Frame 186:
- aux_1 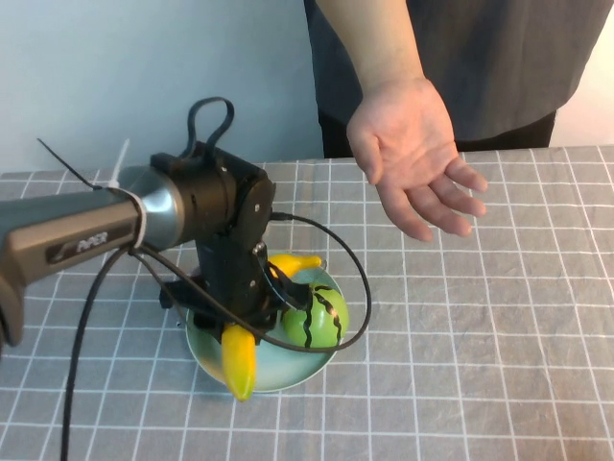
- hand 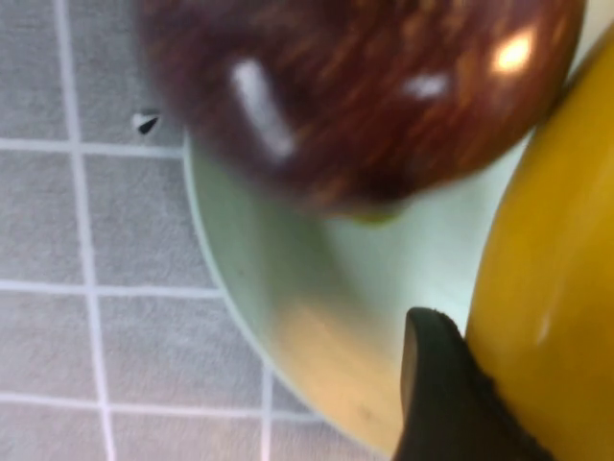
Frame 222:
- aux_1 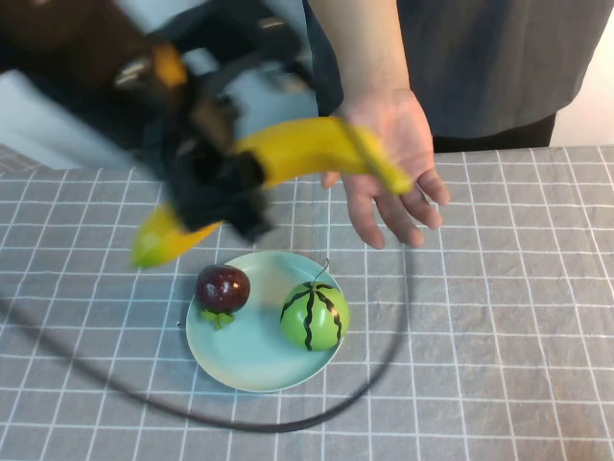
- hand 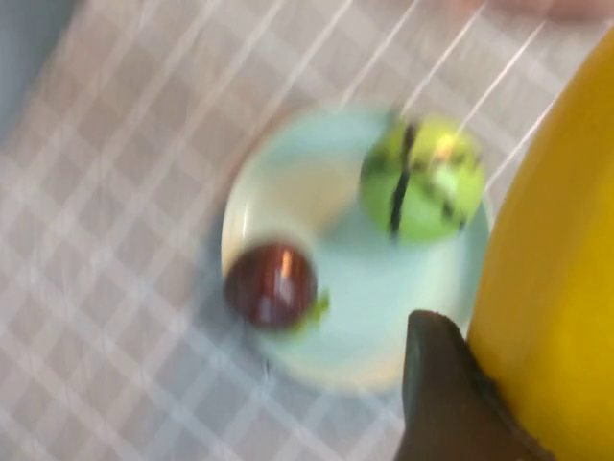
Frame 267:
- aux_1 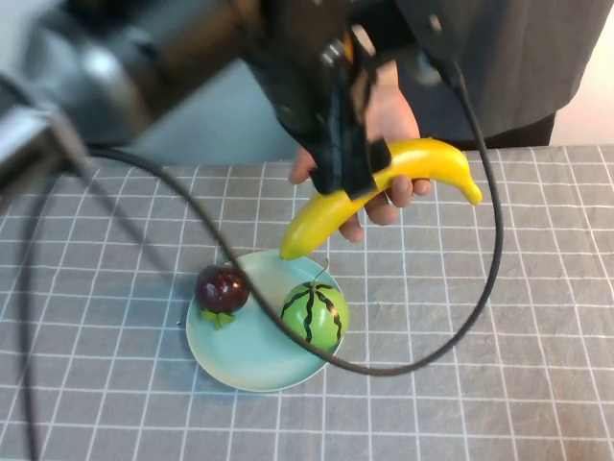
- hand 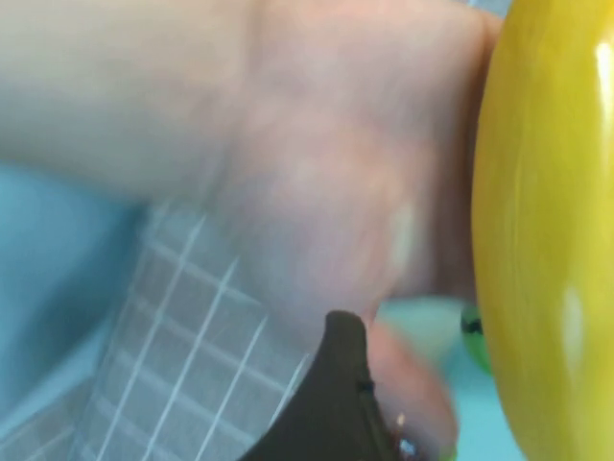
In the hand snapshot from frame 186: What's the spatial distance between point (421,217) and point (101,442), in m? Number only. 0.149
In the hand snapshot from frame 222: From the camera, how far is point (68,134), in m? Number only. 0.501
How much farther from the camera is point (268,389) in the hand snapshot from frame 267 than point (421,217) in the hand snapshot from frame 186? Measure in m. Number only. 0.330
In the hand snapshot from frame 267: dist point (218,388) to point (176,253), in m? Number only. 0.129
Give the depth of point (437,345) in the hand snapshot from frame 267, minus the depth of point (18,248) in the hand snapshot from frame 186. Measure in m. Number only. 0.228
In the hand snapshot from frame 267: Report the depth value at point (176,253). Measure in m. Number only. 0.540
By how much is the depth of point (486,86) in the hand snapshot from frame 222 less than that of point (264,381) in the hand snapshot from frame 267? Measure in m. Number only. 0.089
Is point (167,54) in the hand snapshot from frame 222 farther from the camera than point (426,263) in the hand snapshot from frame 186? yes
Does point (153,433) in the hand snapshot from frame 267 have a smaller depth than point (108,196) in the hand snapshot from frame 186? no
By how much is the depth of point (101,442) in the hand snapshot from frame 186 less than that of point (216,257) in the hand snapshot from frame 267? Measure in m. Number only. 0.300
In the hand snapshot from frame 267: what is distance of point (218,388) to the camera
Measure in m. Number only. 0.529
